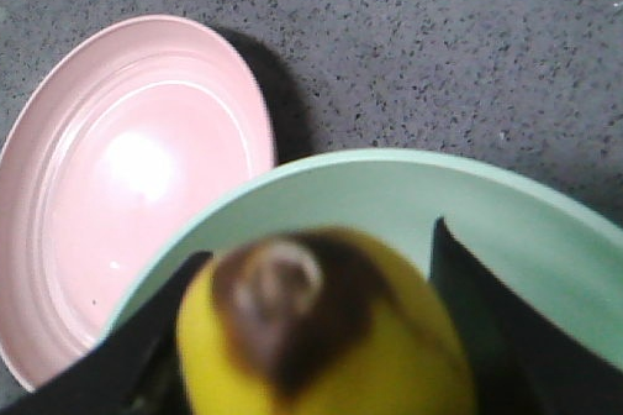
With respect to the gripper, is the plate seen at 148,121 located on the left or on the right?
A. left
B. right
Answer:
A. left
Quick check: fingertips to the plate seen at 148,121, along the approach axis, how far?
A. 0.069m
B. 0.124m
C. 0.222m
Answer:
C. 0.222m
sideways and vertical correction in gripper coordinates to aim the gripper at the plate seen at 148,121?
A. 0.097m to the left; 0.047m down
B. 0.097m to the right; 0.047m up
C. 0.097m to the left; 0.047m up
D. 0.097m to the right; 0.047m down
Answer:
A. 0.097m to the left; 0.047m down
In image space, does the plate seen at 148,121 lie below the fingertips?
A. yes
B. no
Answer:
B. no
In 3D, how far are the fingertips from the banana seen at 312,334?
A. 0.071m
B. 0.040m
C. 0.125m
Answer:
B. 0.040m
